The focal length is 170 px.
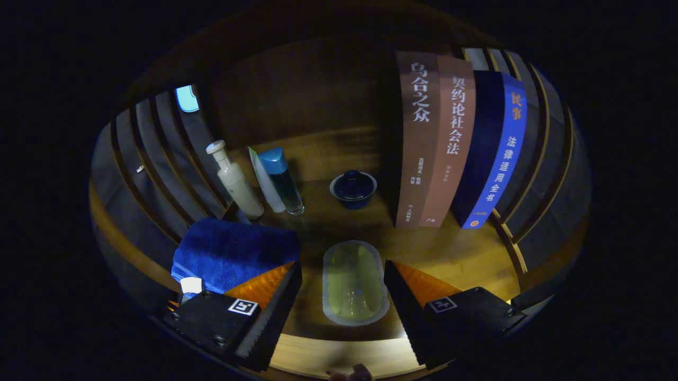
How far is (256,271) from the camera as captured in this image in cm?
16.0

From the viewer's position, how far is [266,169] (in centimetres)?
23.4

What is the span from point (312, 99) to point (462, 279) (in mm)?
396

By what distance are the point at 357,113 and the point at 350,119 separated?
1.8 cm

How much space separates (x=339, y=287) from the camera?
0.534 ft

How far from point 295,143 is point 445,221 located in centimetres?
32.0

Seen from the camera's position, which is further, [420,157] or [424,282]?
[420,157]

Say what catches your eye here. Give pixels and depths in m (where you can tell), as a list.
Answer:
- dark blue lidded cup (353, 189): 0.264 m
- folded blue towel (233, 254): 0.174 m
- blue-capped clear bottle (283, 180)
- wooden countertop (455, 254): 0.195 m
- cream pump bottle (235, 182): 0.254 m

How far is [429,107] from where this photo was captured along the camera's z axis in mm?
119

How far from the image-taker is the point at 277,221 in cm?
30.0

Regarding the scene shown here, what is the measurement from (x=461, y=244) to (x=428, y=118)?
0.204 metres

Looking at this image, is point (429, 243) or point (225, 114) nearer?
point (429, 243)

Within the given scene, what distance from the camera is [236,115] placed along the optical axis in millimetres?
272

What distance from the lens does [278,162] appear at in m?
0.227

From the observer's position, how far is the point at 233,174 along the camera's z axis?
0.247 m

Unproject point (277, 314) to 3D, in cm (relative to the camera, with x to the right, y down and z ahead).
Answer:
(-3.7, 7.7, 7.2)

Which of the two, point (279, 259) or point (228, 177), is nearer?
point (279, 259)

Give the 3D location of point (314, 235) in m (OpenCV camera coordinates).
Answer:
(-0.045, 0.068, 0.266)
